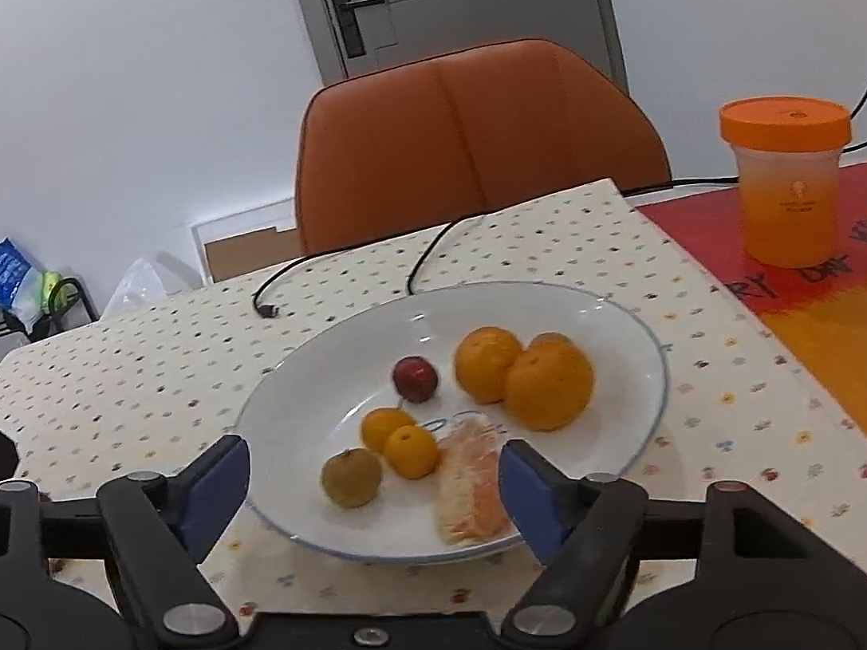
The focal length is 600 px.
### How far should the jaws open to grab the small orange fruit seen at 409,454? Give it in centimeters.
2.4 centimeters

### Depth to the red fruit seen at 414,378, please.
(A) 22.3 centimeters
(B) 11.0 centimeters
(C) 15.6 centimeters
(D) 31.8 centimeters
D

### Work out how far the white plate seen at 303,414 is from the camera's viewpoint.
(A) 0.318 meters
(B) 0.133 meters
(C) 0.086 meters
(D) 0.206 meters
A

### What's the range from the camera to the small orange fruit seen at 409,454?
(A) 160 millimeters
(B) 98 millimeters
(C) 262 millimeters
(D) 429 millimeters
C

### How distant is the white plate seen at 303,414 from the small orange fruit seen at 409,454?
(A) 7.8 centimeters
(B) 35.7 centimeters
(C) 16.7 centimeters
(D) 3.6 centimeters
A

